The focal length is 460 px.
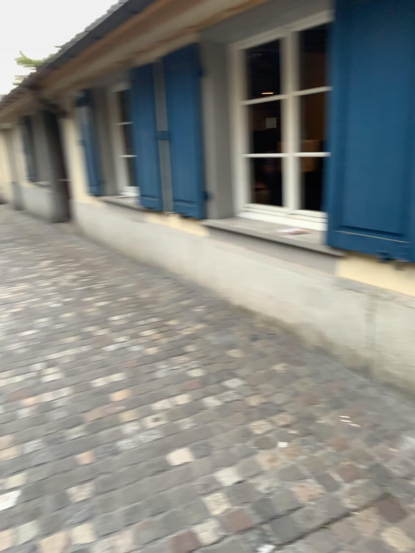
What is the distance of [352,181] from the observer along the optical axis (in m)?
2.23

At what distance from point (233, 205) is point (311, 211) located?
76 cm

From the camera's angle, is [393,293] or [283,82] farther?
[283,82]

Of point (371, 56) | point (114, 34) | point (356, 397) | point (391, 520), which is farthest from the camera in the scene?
point (114, 34)

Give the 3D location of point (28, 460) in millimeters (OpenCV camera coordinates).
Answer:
(-794, 817, 2033)

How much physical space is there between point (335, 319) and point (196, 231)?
1529mm

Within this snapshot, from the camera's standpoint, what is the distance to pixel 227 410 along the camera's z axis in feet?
7.52

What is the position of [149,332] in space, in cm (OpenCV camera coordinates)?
(-42, 41, 324)

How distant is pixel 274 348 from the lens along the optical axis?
2.87 m

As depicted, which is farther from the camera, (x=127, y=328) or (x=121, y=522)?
(x=127, y=328)

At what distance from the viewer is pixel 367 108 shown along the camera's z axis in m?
2.09

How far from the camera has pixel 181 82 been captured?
3561mm

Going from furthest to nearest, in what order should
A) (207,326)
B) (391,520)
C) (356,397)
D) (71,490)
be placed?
(207,326) > (356,397) > (71,490) > (391,520)

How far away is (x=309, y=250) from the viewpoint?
2666 mm

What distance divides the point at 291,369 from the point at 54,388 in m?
1.34

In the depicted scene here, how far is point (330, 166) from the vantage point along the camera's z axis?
2.34m

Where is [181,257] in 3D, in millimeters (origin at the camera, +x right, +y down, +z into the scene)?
(-237, -157, 4074)

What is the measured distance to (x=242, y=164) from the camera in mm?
3516

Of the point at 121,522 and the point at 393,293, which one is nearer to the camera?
the point at 121,522

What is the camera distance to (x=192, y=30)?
3.23 metres

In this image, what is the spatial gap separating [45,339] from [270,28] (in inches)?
101

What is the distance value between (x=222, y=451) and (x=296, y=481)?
0.34m

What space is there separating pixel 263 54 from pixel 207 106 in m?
0.52
